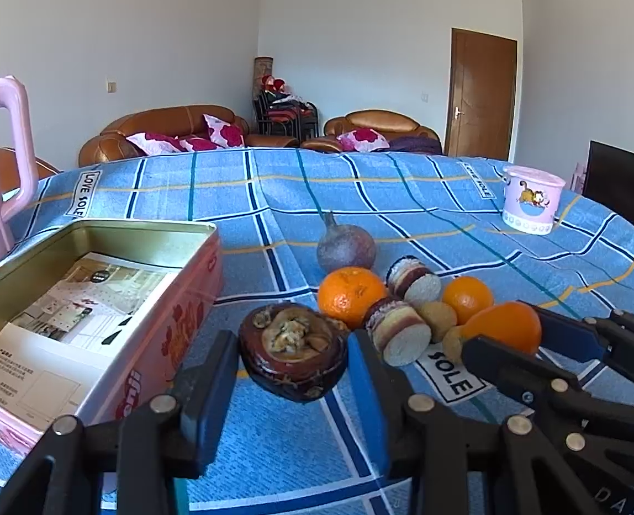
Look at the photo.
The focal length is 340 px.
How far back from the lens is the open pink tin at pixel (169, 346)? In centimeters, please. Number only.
16.2
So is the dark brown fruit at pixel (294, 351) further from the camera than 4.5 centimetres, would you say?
yes
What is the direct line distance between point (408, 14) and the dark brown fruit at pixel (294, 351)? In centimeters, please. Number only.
460.3
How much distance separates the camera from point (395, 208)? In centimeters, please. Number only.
44.5
